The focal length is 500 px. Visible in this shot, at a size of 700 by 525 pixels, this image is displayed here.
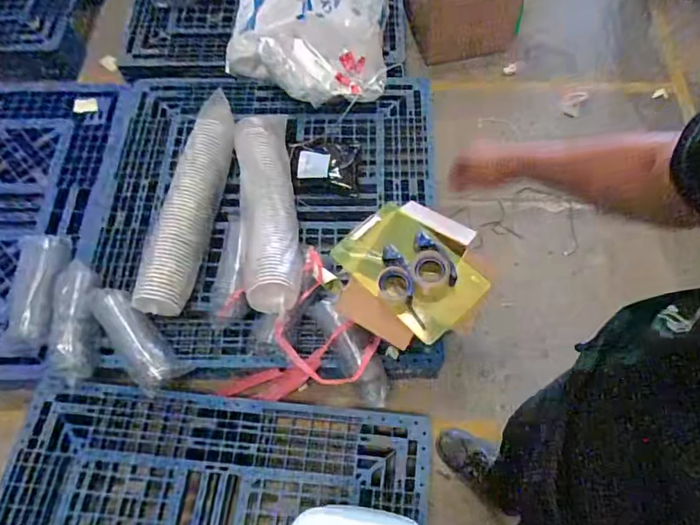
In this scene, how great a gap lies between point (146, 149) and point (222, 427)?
3.252 feet

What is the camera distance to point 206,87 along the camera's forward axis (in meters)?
1.839

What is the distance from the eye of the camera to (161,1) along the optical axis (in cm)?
202.0

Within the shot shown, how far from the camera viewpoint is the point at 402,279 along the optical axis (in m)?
1.204

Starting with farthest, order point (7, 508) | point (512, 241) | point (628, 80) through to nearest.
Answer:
point (628, 80), point (512, 241), point (7, 508)

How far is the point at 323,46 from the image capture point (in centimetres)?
177.6

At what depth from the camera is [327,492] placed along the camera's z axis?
1.231 meters

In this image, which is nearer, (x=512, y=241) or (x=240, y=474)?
(x=240, y=474)

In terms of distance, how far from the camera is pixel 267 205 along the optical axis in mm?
1499

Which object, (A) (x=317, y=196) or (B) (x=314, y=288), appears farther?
(A) (x=317, y=196)

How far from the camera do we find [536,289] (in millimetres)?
1574

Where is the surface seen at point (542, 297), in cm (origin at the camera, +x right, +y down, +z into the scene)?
(62.0, 11.2, 156.1)

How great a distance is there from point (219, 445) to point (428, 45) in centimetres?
158.0

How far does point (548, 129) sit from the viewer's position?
70.47 inches

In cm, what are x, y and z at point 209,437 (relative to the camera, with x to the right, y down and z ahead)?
(-36.5, 46.0, 130.3)

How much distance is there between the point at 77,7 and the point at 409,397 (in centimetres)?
188.5

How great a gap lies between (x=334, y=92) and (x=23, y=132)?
1096 millimetres

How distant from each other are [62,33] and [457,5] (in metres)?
1.506

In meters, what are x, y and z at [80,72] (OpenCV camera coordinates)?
(-1.096, -0.774, 2.125)

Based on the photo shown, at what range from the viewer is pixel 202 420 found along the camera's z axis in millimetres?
1318

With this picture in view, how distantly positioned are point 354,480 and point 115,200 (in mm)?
1167

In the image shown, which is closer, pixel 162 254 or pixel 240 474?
pixel 240 474

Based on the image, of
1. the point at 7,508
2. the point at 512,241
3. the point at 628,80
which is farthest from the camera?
the point at 628,80
